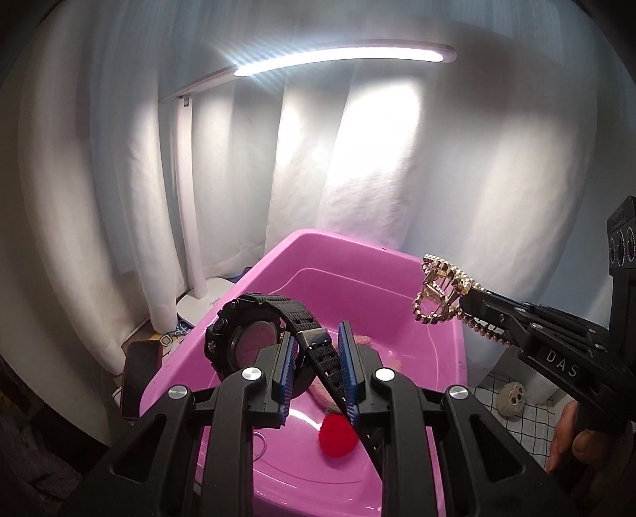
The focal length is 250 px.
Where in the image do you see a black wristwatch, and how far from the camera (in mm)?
(247, 336), 127 mm

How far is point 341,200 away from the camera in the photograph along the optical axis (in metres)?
0.349

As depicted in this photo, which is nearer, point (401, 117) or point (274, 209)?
point (401, 117)

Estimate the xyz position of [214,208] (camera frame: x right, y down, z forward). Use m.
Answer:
(-0.184, -0.103, 0.396)

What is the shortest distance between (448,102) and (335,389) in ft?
1.224

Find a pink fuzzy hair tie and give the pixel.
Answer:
(362,342)

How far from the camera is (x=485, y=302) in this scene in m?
0.130

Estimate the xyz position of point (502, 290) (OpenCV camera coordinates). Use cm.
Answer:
(25.6, 3.3, 26.9)

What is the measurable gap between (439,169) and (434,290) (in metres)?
0.262

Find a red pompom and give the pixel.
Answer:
(337,440)

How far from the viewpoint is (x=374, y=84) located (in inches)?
9.57

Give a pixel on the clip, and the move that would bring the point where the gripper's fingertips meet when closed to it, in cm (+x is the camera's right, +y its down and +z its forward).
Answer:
[441, 290], offset (7.9, -2.0, 1.0)

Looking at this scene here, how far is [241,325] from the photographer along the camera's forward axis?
4.94 inches

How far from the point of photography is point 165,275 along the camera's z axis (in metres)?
0.342

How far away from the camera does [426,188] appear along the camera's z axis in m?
0.338

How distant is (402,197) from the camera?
31.0 centimetres

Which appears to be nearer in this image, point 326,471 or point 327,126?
point 326,471

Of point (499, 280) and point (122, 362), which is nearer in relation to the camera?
point (499, 280)

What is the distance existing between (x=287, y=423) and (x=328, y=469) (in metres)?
0.092

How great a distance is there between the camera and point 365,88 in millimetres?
255

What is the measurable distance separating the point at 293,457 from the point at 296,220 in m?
0.403

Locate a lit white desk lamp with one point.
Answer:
(342, 54)

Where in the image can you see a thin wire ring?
(260,444)
